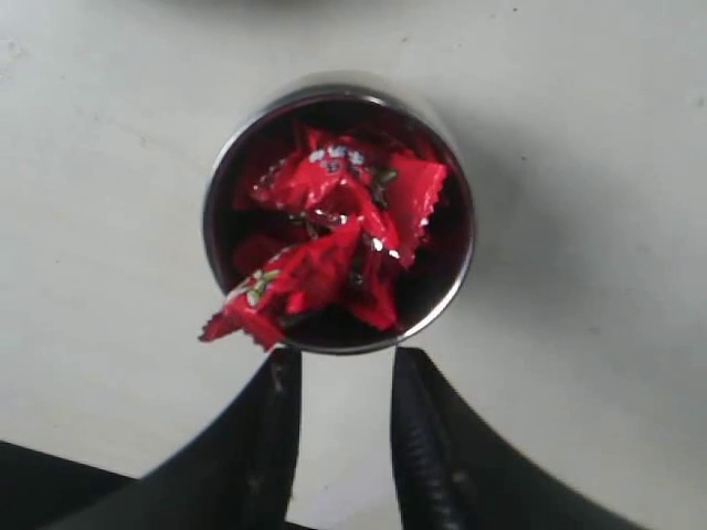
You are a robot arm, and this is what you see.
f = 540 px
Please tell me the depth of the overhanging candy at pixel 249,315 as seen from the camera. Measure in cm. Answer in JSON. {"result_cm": 11.8}
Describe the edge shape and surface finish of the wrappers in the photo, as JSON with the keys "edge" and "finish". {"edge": "zigzag", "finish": "shiny"}
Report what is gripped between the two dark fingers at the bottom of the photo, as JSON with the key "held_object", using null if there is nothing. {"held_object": null}
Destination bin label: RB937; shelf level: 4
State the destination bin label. The destination bin label is RB937.
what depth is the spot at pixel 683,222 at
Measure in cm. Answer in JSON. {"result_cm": 20.2}
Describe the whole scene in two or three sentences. A round container with a shiny metallic rim stands on a pale, slightly marked surface, seen from above. It is filled with red wrapped pieces that look like candies, and one of them pokes out over the rim. Two dark gripper fingers reach in from the bottom of the view.
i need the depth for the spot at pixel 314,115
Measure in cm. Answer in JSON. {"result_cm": 12.7}
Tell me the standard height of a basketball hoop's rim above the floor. A standard basketball rim is 10 feet, or about 3.05 metres, above the floor.
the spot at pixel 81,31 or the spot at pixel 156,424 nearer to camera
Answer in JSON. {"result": "spot at pixel 81,31"}
